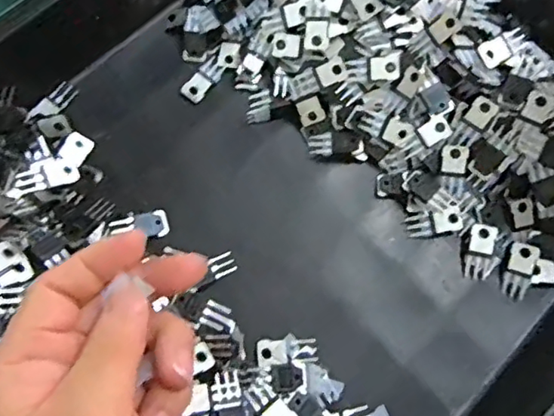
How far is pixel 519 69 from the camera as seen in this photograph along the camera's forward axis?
0.344 m

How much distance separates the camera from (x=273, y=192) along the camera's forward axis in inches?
14.28

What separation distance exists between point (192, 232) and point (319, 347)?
0.350 ft

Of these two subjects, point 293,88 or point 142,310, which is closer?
point 142,310

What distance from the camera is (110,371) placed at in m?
0.209

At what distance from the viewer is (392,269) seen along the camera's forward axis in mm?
353

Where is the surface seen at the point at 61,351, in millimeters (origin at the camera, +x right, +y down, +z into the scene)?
(-84, 56, 218)

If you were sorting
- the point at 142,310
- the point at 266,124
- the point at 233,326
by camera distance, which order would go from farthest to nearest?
the point at 266,124 > the point at 233,326 > the point at 142,310

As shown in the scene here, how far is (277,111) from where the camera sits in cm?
37.3

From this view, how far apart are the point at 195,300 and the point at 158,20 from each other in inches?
7.85

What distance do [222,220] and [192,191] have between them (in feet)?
0.094

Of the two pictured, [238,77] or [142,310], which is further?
[238,77]

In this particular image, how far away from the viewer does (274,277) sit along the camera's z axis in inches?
13.71

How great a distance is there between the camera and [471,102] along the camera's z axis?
13.81 inches

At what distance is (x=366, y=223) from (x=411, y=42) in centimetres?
12.0

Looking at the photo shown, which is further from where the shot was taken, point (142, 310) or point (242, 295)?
point (242, 295)

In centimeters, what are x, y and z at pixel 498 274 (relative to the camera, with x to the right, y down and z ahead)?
(14.1, 4.2, 35.1)

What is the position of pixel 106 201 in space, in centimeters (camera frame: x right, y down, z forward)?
(-10.7, -0.4, 34.4)

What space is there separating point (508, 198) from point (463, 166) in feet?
0.113

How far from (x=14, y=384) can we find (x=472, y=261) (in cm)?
26.8

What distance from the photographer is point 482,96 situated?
0.347m

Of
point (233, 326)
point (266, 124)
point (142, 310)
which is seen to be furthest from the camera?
point (266, 124)

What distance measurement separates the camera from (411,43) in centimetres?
35.0
